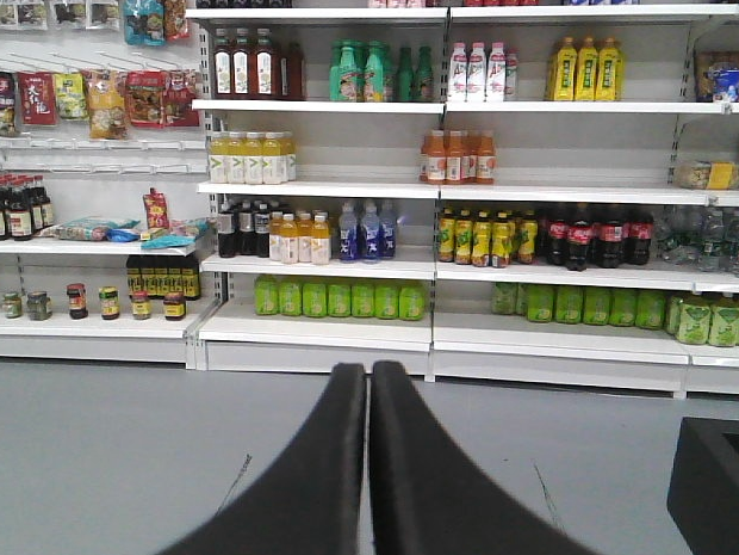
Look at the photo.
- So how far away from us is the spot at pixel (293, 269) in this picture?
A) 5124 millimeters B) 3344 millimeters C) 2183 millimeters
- C) 2183 millimeters
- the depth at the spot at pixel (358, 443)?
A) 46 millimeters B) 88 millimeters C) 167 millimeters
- B) 88 millimeters
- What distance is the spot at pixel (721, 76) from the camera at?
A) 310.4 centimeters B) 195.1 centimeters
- B) 195.1 centimeters
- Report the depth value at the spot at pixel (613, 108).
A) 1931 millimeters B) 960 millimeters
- A) 1931 millimeters
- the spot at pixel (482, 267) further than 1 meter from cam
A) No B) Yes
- B) Yes
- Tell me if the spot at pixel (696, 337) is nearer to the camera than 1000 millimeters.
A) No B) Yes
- A) No
